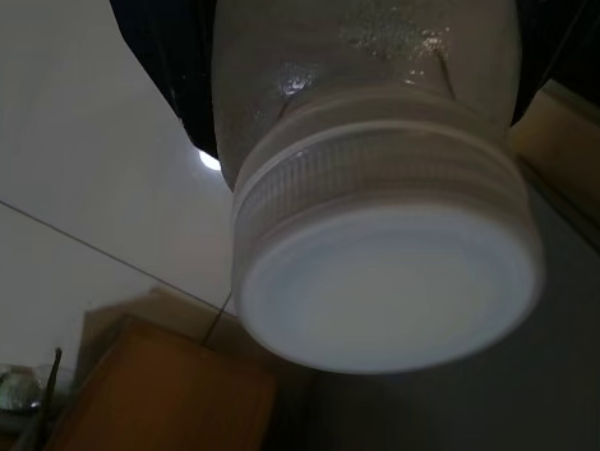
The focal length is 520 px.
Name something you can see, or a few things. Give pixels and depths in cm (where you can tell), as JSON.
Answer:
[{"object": "clear bottle", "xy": [368, 37]}, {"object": "white screw cap", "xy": [382, 281], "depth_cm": 6.5}]

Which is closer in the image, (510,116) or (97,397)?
(510,116)

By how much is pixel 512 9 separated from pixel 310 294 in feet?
0.158

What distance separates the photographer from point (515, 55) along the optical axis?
0.073 metres

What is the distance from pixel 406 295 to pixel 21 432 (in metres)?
1.158

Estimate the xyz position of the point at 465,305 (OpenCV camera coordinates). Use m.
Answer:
(0.022, 0.011, 0.070)

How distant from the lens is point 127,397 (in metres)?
0.827

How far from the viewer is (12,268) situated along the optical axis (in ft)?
2.821

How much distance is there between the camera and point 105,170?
815 mm

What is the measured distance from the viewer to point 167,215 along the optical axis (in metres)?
0.830

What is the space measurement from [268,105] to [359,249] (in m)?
0.023

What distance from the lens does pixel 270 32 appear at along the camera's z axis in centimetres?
6.9

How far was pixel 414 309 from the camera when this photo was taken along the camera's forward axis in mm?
70

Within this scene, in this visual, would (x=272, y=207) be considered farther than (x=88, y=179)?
No

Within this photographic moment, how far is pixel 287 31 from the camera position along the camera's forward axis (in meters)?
0.068

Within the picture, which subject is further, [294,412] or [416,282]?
[294,412]

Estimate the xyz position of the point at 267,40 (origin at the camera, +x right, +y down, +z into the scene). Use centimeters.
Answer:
(-0.4, -2.5, 6.9)

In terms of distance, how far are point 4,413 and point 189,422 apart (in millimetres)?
407
